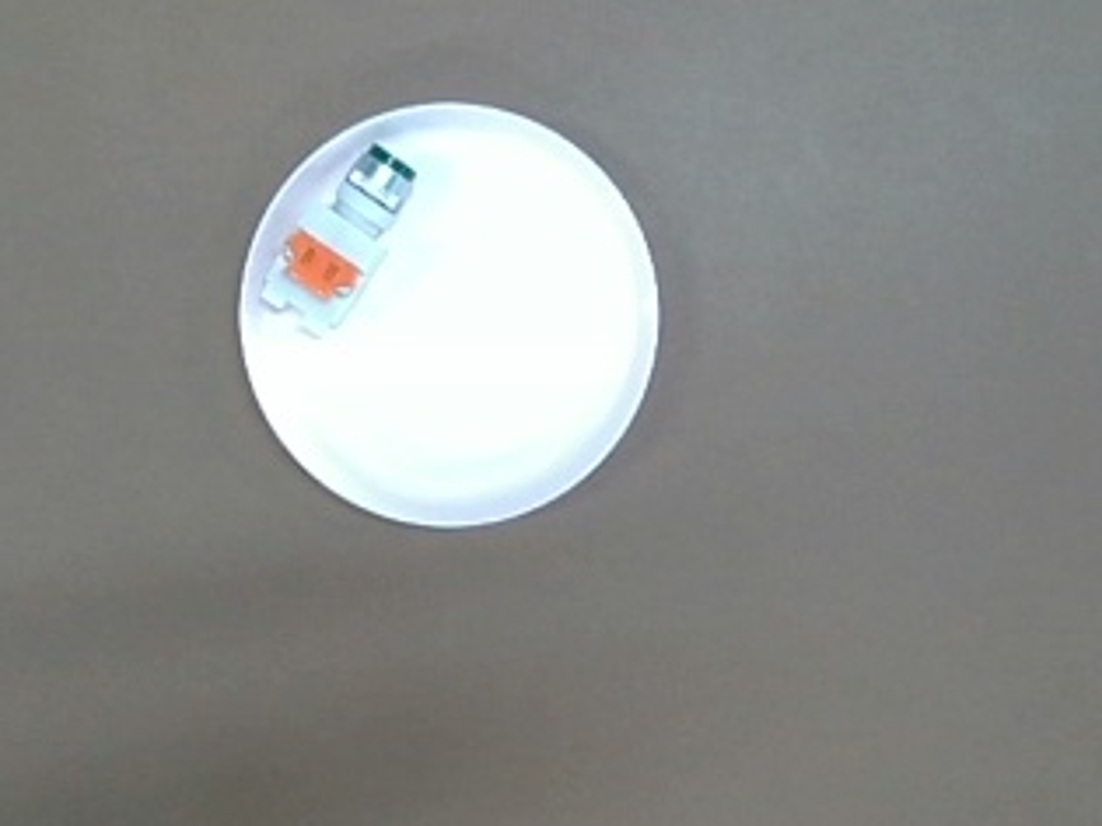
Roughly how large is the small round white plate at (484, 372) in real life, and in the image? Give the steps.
True size ≈ 18.4 cm
Edges: (447, 106), (447, 526)
Size in the image = 526 - 106 = 420 px
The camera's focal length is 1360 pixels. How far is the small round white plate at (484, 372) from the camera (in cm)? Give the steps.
Distance from the camera = focal length * true size / size in the image = 1360 * 18.4 / 420 = 59.6 cm
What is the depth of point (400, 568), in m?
0.630
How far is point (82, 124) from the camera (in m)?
0.604
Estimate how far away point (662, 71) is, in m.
0.595
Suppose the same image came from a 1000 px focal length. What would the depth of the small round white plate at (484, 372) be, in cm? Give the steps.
Distance from the camera = focal length * true size / size in the image = 1000 * 18.4 / 420 = 43.8 cm
